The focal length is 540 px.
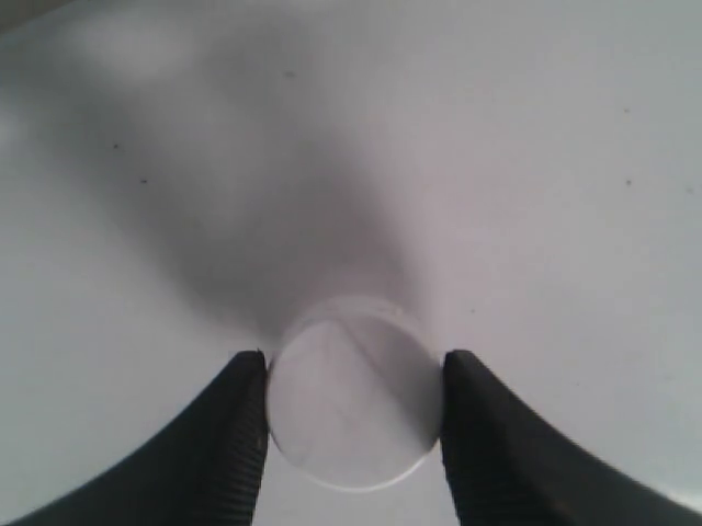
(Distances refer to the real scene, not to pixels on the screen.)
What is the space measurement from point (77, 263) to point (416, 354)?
3.49 inches

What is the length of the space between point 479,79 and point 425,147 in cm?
1.9

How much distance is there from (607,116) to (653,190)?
0.067 ft

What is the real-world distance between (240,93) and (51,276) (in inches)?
2.62

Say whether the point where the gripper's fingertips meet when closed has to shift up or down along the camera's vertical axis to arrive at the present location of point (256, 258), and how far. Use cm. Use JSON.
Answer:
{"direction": "up", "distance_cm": 3.0}

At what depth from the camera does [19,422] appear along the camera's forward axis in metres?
0.14

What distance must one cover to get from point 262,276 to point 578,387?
83 millimetres

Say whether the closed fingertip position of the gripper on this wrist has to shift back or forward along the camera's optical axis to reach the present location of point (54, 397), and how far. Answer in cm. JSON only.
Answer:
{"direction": "forward", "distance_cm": 2.3}

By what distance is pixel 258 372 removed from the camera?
104mm

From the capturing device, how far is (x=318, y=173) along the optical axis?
0.13 m

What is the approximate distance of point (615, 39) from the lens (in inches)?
4.79

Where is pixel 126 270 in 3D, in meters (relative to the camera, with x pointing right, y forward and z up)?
(-0.056, 0.136, -0.007)

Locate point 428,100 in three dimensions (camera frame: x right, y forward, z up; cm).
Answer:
(1.8, 12.5, 3.3)

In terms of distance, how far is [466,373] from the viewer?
10.1cm

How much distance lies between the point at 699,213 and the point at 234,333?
115 millimetres

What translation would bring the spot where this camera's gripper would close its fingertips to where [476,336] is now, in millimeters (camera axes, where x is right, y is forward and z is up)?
(30, 14, 10)

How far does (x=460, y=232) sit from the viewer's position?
130 millimetres

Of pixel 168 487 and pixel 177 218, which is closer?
pixel 168 487

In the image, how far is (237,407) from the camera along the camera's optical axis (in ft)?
0.29

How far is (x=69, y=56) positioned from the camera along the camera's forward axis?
122mm

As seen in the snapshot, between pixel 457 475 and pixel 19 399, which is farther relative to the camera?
pixel 19 399

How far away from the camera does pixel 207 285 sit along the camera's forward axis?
13.5 cm

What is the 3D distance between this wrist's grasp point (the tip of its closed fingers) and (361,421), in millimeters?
22

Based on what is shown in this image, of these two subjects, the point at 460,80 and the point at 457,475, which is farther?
the point at 460,80

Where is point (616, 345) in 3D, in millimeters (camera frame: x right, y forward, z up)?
(65, 133, -26)
